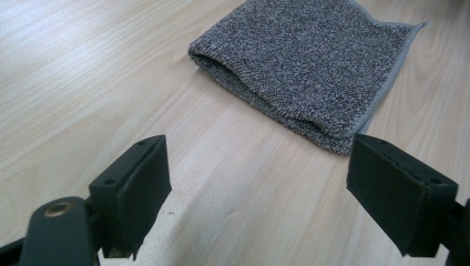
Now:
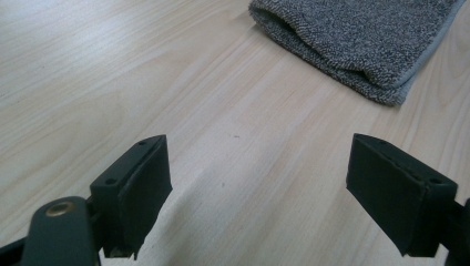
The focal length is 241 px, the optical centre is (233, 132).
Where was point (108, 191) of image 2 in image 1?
on the gripper
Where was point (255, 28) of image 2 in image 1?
[199, 72]
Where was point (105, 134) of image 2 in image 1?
[13, 228]
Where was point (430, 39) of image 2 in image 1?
[385, 75]
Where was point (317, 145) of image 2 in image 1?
[264, 214]
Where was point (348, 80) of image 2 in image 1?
[299, 129]
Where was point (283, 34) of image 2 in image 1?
[228, 80]
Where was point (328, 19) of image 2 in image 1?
[276, 60]
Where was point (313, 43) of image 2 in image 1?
[258, 91]
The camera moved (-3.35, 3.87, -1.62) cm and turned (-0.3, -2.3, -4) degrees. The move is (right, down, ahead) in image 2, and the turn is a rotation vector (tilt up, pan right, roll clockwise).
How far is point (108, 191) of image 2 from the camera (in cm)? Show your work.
Same point in image 1: it moves with the camera, so can't triangulate
Estimated depth ~ 6.2 cm
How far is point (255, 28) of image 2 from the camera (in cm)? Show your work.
Same point in image 1: (199, 72)
Lens distortion: small
Without the rotation = (199, 72) rotated by (0.3, 2.3, 4) degrees = (213, 69)
Disparity in x = 213 - 255 = -42 px
Pixels from centre = 213 - 233 = -20 px
Depth = (focal length * move right - pixels from centre * move ahead) / disparity = (241 * (-3.35) - (-20) * (-1.62)) / (-42) = (-807.35 - 32.4) / (-42) = -839.75 / (-42) = 20.0 cm
